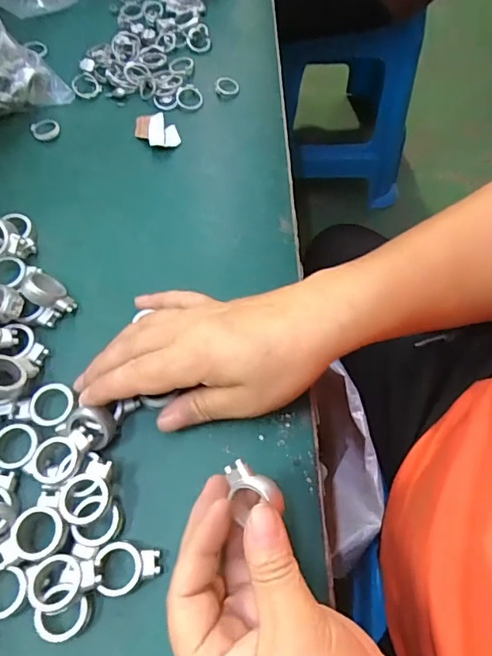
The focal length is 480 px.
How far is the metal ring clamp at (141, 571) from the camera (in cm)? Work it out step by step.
Endpoints: (94, 566), (162, 566)
Real size ≈ 3.5 cm
Size in the image = 162 - 94 = 68 px
Depth = focal length * real size / size in the image = 480 * 3.5 / 68 = 24.7 cm
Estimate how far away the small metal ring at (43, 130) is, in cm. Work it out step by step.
Endpoints: (30, 130), (60, 130)
Real size ≈ 2.4 cm
Size in the image = 60 - 30 = 30 px
Depth = focal length * real size / size in the image = 480 * 2.4 / 30 = 38.4 cm
